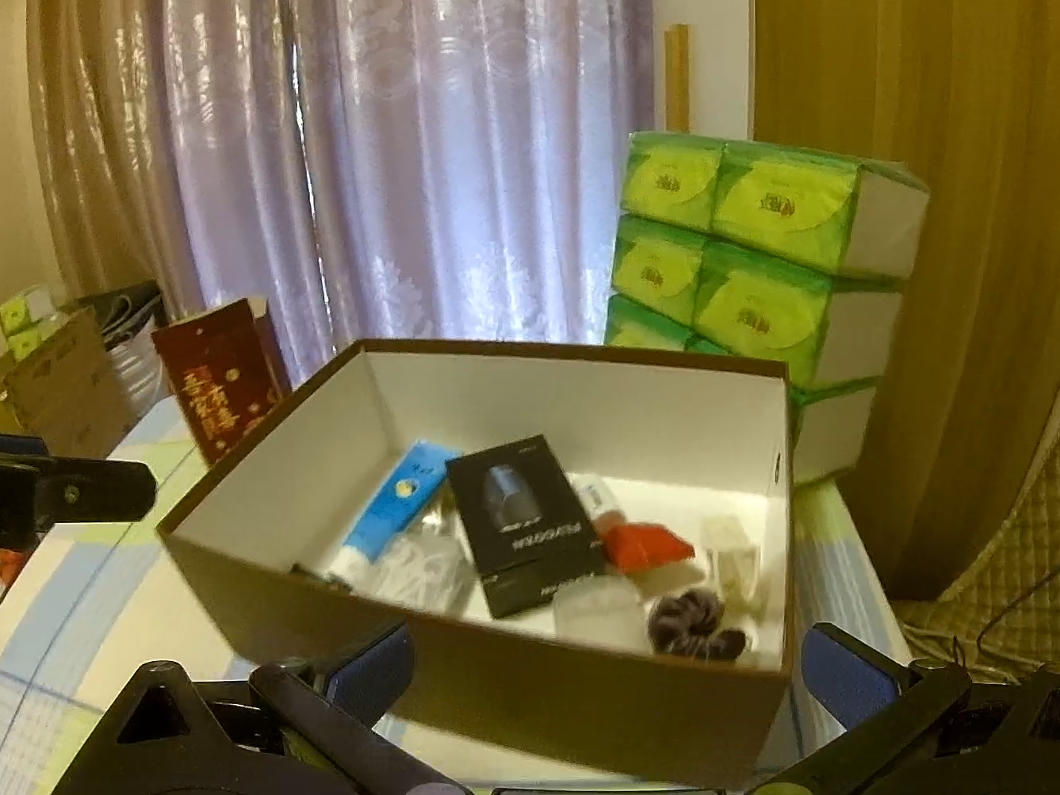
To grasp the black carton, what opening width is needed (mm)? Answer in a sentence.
To grasp the black carton, the gripper must open about 77 millimetres.
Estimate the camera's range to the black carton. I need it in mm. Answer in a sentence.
From the lens, the black carton is about 373 millimetres away.
